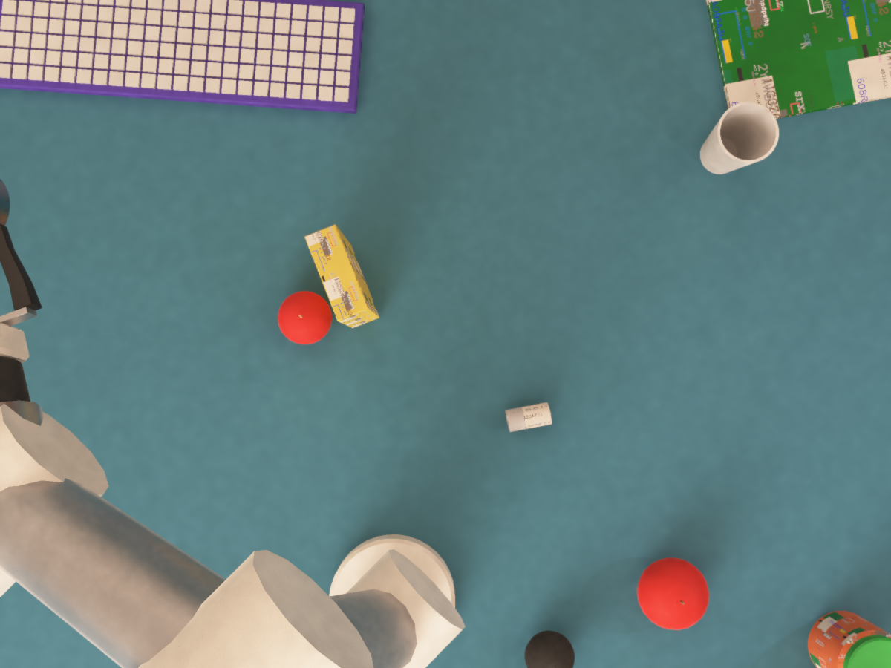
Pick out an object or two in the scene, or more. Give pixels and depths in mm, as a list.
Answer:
- ball (549, 651): 1049 mm
- cup (739, 138): 1101 mm

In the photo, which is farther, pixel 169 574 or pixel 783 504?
pixel 783 504

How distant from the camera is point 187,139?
1.124m

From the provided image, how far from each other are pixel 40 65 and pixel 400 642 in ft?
2.574

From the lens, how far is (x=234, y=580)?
0.593 meters

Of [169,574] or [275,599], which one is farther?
[169,574]

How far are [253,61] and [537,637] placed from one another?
0.743 metres

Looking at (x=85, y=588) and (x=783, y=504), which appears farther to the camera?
(x=783, y=504)

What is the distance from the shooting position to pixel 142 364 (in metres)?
1.114

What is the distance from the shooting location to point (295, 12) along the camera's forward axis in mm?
1113

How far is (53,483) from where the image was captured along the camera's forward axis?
0.727 meters

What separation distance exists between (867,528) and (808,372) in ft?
0.636

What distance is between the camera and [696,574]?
1050 mm

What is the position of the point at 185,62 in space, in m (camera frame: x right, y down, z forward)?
(-0.306, -0.319, 1.111)

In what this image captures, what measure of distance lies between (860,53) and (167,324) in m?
0.882

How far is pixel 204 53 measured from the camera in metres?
1.111

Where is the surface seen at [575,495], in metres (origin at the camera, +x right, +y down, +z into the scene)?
(0.152, 0.190, 1.109)

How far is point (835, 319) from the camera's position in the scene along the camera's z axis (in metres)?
1.117
